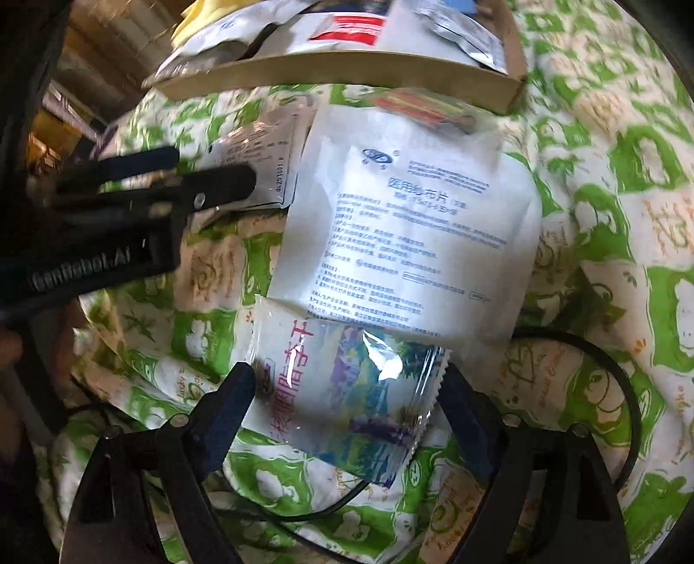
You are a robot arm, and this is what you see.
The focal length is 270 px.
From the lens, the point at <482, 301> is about 9.0 centimetres away.
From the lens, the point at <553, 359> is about 8.1 centimetres away.
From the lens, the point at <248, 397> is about 9.3 centimetres away.
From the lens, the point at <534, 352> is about 8.5 centimetres away.
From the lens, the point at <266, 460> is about 10.2 centimetres away.
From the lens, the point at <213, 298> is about 11.9 centimetres away.
